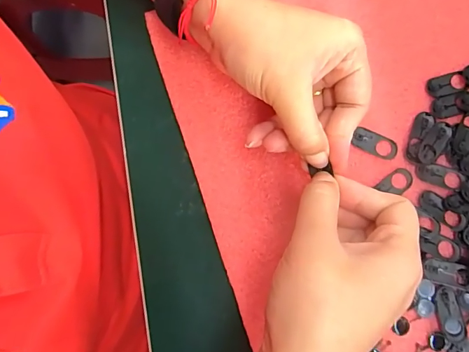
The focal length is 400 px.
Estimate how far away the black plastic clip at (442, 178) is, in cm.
25.9
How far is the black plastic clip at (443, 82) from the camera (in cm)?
27.1
